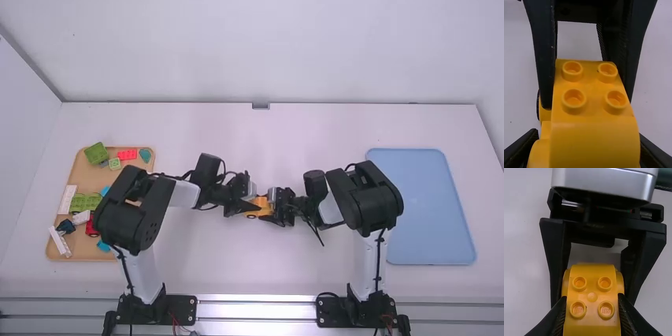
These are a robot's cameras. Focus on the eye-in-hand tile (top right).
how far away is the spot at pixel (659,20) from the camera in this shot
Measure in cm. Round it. 28
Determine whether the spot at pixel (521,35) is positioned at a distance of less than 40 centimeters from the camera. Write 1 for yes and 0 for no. 1
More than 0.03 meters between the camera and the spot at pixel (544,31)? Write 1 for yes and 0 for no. 1
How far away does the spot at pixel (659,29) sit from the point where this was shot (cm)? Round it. 25
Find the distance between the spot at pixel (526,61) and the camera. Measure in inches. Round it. 6
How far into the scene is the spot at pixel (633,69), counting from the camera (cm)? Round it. 7
